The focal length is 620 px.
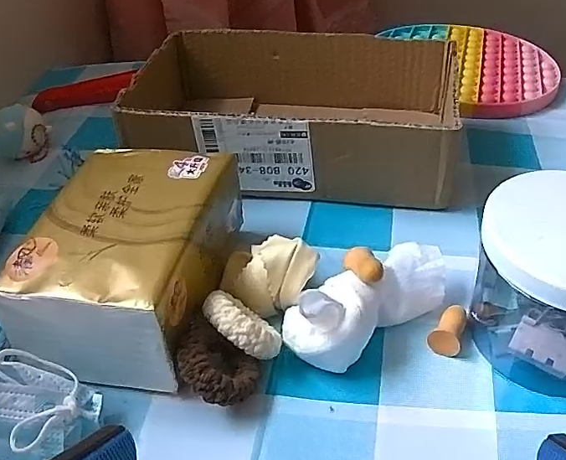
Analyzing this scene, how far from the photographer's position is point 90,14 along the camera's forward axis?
29.30 inches

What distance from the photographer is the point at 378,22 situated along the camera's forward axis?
123.2 centimetres

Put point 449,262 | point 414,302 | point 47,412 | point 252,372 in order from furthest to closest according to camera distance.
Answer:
point 449,262 → point 414,302 → point 252,372 → point 47,412

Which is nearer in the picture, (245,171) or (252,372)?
(252,372)

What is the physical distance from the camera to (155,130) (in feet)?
1.32

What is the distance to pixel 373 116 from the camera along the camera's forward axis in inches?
19.52

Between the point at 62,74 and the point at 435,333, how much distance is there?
520mm

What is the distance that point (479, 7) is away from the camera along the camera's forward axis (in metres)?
1.17

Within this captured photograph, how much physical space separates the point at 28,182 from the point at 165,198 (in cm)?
20.7

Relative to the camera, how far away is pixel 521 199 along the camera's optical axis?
292 mm

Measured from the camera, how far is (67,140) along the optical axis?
0.52 meters

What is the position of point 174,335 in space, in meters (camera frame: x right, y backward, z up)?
(-0.051, -0.286, -0.048)

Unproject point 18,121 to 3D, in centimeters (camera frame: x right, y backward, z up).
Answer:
(-21.7, -47.7, 9.2)

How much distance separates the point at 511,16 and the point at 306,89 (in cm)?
86.4

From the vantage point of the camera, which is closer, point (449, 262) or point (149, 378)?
point (149, 378)

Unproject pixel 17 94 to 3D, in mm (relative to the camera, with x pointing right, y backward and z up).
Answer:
(-282, -610, 147)

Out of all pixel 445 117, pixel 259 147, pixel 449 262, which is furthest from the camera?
pixel 445 117

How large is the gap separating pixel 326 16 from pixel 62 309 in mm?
858

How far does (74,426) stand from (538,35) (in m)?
1.21

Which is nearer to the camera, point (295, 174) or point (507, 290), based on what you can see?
point (507, 290)

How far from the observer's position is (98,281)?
10.93 inches

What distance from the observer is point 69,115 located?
0.56 m

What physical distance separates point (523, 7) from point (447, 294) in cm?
103.1
